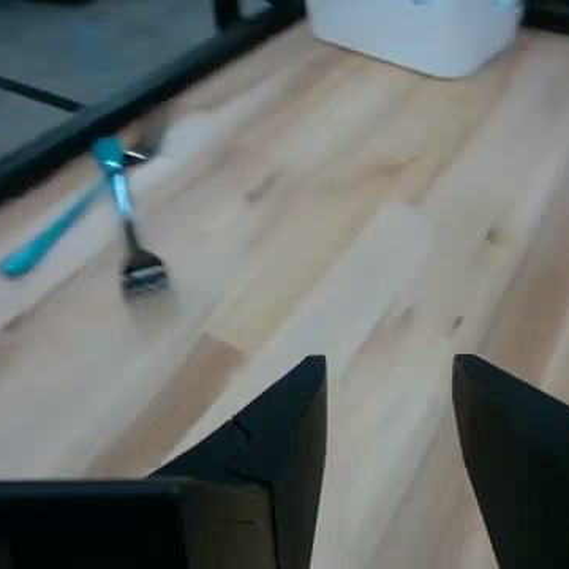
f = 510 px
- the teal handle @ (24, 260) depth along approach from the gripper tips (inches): 8
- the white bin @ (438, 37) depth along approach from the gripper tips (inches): 15
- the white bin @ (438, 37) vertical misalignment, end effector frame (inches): up: 4
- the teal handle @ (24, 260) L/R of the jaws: left
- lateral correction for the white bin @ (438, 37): right
